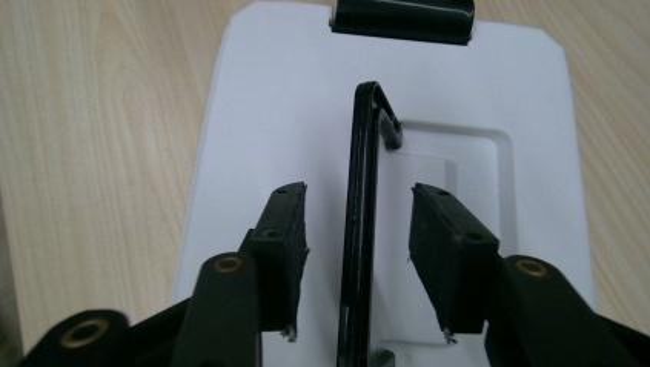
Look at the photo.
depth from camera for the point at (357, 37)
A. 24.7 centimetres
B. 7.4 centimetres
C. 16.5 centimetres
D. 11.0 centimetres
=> C. 16.5 centimetres
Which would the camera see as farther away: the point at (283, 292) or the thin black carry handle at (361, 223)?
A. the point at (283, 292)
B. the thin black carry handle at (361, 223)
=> B. the thin black carry handle at (361, 223)
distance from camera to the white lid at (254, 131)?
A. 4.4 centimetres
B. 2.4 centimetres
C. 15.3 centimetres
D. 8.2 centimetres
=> C. 15.3 centimetres
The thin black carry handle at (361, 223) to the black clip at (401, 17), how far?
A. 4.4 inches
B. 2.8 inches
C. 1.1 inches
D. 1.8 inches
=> A. 4.4 inches
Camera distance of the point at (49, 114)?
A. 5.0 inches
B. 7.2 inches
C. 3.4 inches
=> B. 7.2 inches
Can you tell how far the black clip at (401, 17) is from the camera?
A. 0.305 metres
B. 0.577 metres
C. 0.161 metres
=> C. 0.161 metres
